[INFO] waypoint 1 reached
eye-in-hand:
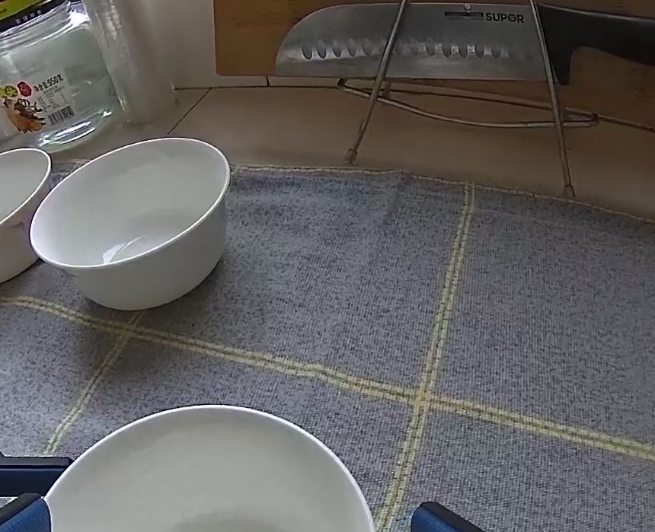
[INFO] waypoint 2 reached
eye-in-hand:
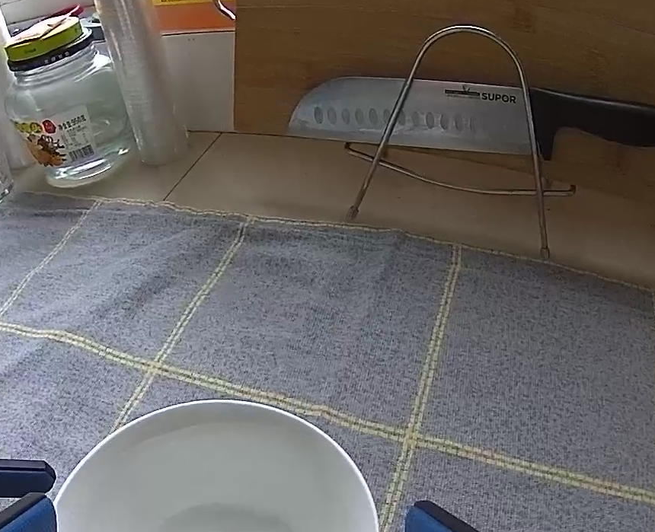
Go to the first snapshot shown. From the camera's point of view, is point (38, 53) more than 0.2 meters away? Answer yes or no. Yes.
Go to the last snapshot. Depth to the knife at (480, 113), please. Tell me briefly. Somewhere near 0.361 meters.
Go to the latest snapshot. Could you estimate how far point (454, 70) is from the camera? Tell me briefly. 0.359 meters from the camera.
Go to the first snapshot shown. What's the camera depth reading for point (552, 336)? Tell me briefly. Close to 0.257 meters.
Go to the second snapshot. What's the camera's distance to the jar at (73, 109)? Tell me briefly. Maybe 0.452 meters.
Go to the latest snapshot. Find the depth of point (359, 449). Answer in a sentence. It's about 0.278 meters away.
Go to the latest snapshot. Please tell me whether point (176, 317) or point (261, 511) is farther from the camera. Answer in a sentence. Point (176, 317) is the farther one.
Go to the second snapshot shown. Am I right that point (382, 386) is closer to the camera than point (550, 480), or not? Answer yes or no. No.
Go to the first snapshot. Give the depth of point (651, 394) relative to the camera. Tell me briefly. Around 0.228 meters.
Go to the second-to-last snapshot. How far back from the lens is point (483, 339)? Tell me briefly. Looks like 0.259 meters.
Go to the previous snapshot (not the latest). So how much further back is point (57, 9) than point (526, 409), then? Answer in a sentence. Depth difference is 0.178 meters.
